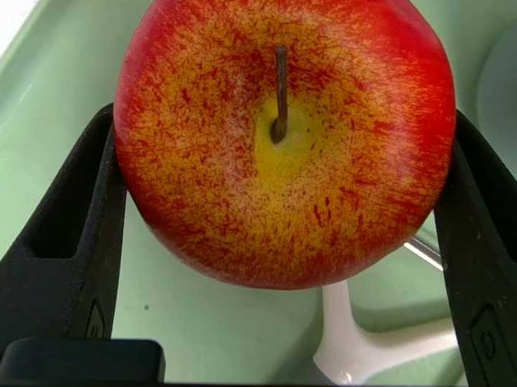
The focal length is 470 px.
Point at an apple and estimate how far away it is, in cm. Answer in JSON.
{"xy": [281, 210], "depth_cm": 8.8}
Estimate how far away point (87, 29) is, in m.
0.17
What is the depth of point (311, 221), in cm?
8.8
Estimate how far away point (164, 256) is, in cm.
16.5
